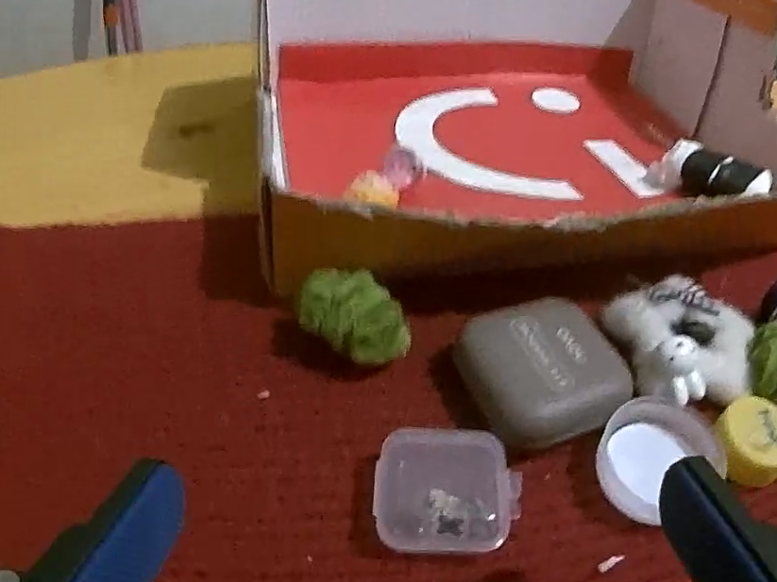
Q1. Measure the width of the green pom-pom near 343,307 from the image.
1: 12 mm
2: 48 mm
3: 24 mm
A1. 3

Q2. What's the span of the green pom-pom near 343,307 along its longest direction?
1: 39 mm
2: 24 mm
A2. 1

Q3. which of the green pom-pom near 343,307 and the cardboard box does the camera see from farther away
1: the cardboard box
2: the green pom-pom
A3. 1

